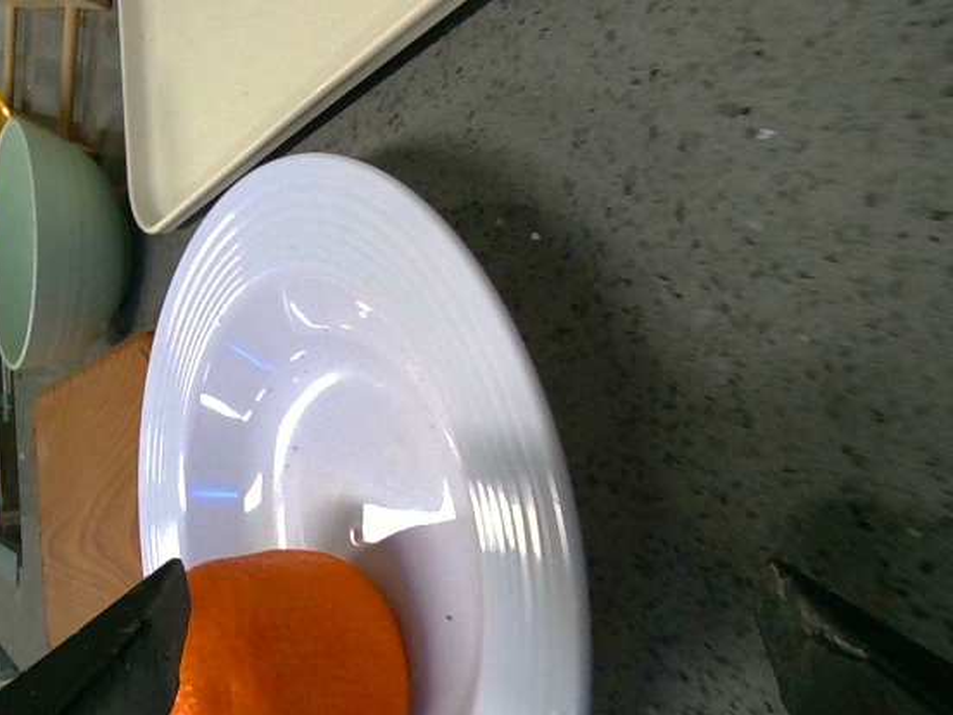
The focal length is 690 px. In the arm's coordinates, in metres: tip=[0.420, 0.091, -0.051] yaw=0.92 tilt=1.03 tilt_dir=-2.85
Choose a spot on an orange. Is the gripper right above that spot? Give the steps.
Orange: pixel (290, 707)
Going straight down, the gripper lands at: (571, 558)
Offset right in the image ≈ -0.070 m
Offset up in the image ≈ -0.046 m
Image right, in the arm's axes = (cos(yaw), sin(yaw)) = (cos(0.92), sin(0.92)) = (0.606, 0.796)
Image up, in the arm's axes = (-sin(yaw), cos(yaw)) = (-0.796, 0.606)
Move = offset right × image right + offset up × image up = -0.070 × (0.606, 0.796) + (-0.046) × (-0.796, 0.606) = (-0.006, -0.084) m
New position = tip + move = (0.420, 0.091) + (-0.006, -0.084) = (0.414, 0.007) m
Length of the move = √((-0.006)² + (-0.084)²) = 0.084 m
Lined up (within 0.02 m)? 0.084 ≥ 0.02, so no
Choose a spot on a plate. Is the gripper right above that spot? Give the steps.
Plate: pixel (344, 401)
Going straight down, the gripper lands at: (571, 558)
Offset right in the image ≈ -0.109 m
Offset up in the image ≈ 0.030 m
Image right, in the arm's axes = (cos(yaw), sin(yaw)) = (cos(0.92), sin(0.92)) = (0.606, 0.796)
Image up, in the arm's axes = (-sin(yaw), cos(yaw)) = (-0.796, 0.606)
Move = offset right × image right + offset up × image up = -0.109 × (0.606, 0.796) + 0.030 × (-0.796, 0.606) = (-0.090, -0.069) m
New position = tip + move = (0.420, 0.091) + (-0.090, -0.069) = (0.330, 0.022) m
Length of the move = √((-0.090)² + (-0.069)²) = 0.113 m
Lined up (within 0.02 m)? 0.113 ≥ 0.02, so no
